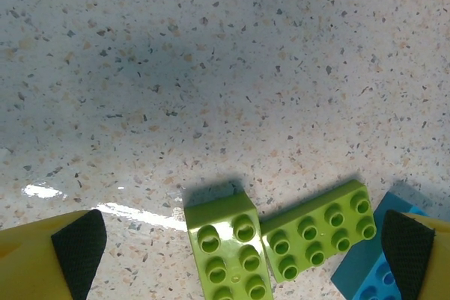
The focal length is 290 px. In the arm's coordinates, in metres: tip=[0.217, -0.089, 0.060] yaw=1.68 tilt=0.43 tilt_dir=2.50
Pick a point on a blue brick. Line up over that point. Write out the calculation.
Blue brick: pixel (363, 277)
Spot straight below the gripper: (212, 173)
Error right in the picture: about 0.079 m
Error up in the picture: about -0.062 m
Picture right, in the arm's axes = (cos(yaw), sin(yaw)) = (cos(1.68), sin(1.68)) = (-0.109, 0.994)
Picture up, in the arm's axes = (-sin(yaw), cos(yaw)) = (-0.994, -0.109)
Move = error right * picture right + error up * picture up = 0.079 * (-0.109, 0.994) + (-0.062) * (-0.994, -0.109) = (0.053, 0.085) m
New position = tip + move = (0.217, -0.089) + (0.053, 0.085) = (0.270, -0.004) m
Length of the move = sqrt(0.053^2 + 0.085^2) = 0.100 m
Already lined up (within 0.02 m)? 0.100 >= 0.02, so no
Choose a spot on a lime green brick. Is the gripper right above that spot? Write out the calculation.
Lime green brick: pixel (322, 228)
Spot straight below the gripper: (212, 173)
Error right in the picture: about 0.056 m
Error up in the picture: about -0.033 m
Picture right, in the arm's axes = (cos(yaw), sin(yaw)) = (cos(1.68), sin(1.68)) = (-0.109, 0.994)
Picture up, in the arm's axes = (-sin(yaw), cos(yaw)) = (-0.994, -0.109)
Move = error right * picture right + error up * picture up = 0.056 * (-0.109, 0.994) + (-0.033) * (-0.994, -0.109) = (0.027, 0.059) m
New position = tip + move = (0.217, -0.089) + (0.027, 0.059) = (0.244, -0.030) m
Length of the move = sqrt(0.027^2 + 0.059^2) = 0.065 m
Lined up (within 0.02 m)? 0.065 >= 0.02, so no
